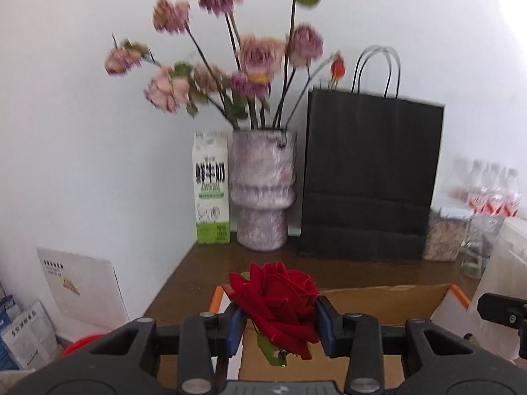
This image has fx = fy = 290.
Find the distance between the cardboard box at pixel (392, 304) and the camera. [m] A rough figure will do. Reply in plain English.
The cardboard box at pixel (392, 304) lies at roughly 0.37 metres from the camera.
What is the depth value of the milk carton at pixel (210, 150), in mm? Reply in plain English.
The depth of the milk carton at pixel (210, 150) is 539 millimetres.
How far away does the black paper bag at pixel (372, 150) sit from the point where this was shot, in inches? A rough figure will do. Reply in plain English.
The range from the camera to the black paper bag at pixel (372, 150) is 20 inches.
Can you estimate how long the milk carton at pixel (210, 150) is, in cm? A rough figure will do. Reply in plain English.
From one end to the other, the milk carton at pixel (210, 150) is roughly 24 centimetres.
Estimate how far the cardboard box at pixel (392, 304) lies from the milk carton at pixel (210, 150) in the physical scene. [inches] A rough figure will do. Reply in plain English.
Measured in 3D, the distance from the milk carton at pixel (210, 150) to the cardboard box at pixel (392, 304) is 17 inches.
